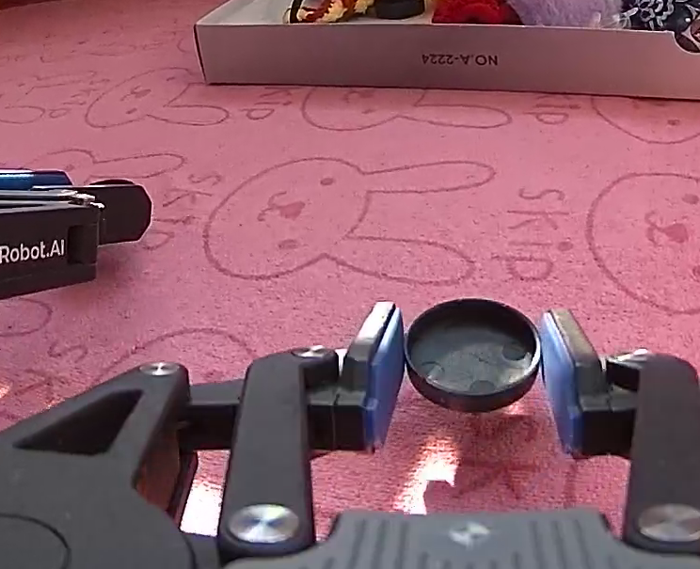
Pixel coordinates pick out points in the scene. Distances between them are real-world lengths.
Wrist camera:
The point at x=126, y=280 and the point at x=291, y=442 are 18.3 cm apart.
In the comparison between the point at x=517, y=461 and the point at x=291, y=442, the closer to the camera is the point at x=291, y=442.
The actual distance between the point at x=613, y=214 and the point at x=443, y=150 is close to 8.2 cm.
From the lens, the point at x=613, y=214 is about 23.0 cm away.
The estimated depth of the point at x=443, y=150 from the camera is 28.4 cm.
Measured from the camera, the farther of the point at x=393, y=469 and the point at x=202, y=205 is the point at x=202, y=205.
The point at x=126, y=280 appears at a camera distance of 24.5 cm.
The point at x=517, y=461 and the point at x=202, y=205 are 16.9 cm apart.
